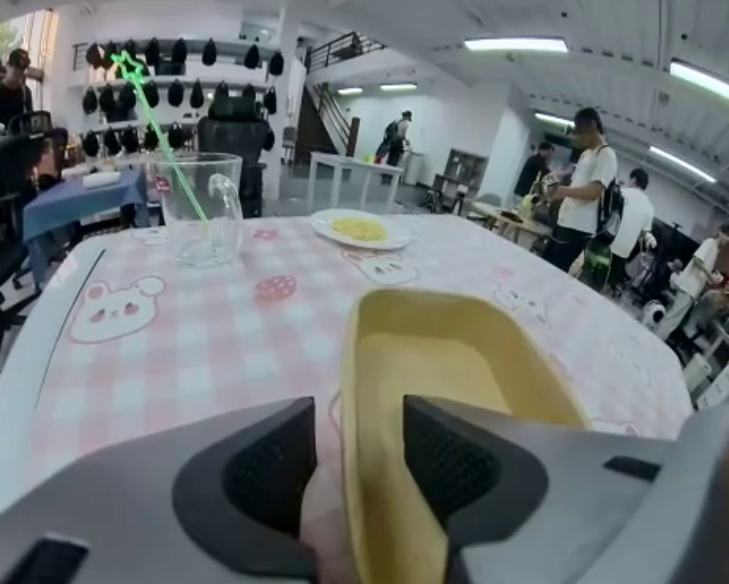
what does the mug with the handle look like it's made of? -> it looks like clear glass or see-through plastic.
From the viewpoint of this shot, is the container seen at 469,352 under 5.8 centimetres away? Answer yes or no. -> No.
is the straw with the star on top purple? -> no, it's green
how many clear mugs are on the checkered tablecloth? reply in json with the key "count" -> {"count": 1}
Tell me the distance from the viewpoint to the spot at 526,335. Don't use digits. -> Thirteen centimetres.
Can you see whether the spot at 406,352 or the spot at 392,169 is farther from the camera? -> The spot at 392,169.
